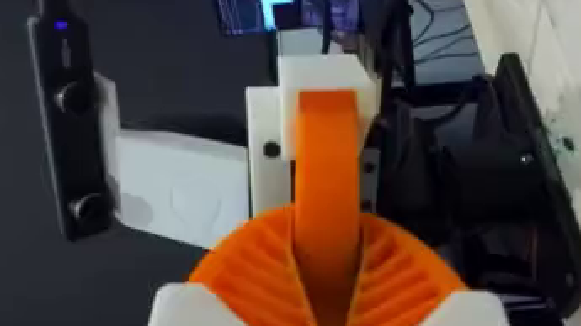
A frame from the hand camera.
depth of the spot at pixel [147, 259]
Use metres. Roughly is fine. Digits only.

2.47

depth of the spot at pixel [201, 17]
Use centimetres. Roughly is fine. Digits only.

296

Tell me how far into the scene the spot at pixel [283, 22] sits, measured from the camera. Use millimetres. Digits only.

2221

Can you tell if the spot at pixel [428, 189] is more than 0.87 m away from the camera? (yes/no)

No

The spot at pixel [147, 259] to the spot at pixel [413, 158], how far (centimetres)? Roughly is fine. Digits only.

221

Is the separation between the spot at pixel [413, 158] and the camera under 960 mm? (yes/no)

Yes

